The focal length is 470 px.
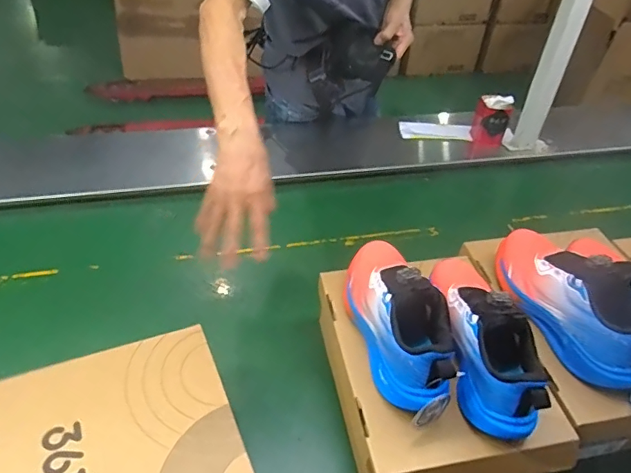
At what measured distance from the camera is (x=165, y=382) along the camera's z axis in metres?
0.556

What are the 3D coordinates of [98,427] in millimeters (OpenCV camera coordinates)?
(-231, 204, 505)

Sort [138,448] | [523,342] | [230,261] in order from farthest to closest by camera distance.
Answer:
[230,261] > [523,342] > [138,448]

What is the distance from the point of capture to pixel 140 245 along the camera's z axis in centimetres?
87.0

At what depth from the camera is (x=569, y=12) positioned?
94.2 cm

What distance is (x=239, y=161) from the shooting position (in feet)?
2.055

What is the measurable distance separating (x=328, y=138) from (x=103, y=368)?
0.871 m

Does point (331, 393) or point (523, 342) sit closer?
point (523, 342)

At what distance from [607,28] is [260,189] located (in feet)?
8.093

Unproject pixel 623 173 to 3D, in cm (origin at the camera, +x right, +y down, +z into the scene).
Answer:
(76.8, -15.6, 118.3)

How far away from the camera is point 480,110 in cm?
114.5

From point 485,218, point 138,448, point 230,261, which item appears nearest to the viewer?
point 138,448

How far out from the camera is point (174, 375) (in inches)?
22.21

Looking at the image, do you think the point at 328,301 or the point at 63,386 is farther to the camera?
the point at 328,301

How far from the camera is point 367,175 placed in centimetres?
111.3

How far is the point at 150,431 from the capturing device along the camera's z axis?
1.670ft

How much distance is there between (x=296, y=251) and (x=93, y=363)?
0.427m

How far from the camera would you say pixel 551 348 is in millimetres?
636

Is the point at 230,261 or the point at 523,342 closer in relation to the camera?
the point at 523,342

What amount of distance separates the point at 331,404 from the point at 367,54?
0.680 meters

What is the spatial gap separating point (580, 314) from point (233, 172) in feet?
1.532

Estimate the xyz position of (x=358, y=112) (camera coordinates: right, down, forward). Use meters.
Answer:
(0.115, -0.335, 1.276)

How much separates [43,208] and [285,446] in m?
0.700
